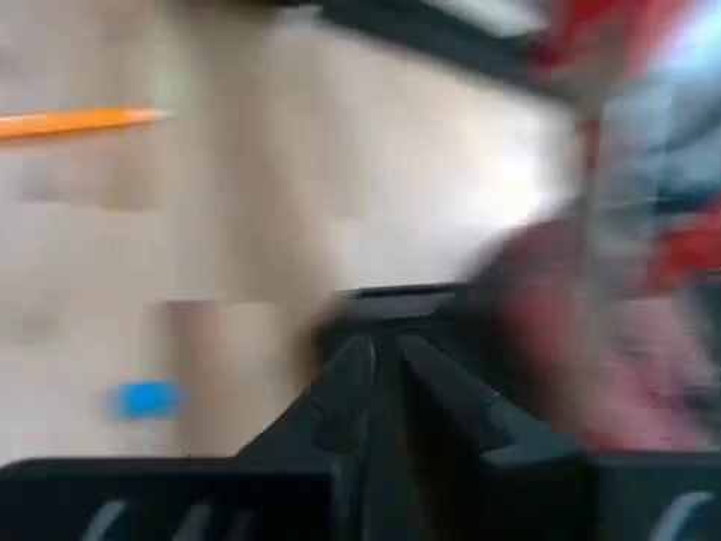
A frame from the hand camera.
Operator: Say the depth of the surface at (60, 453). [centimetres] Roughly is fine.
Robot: Approximately 13 cm
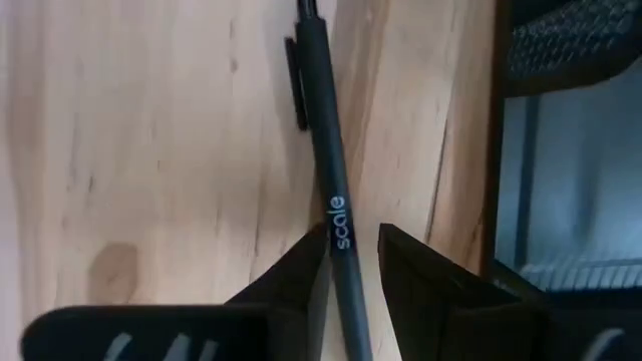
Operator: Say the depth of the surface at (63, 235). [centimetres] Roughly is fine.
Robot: Approximately 11 cm
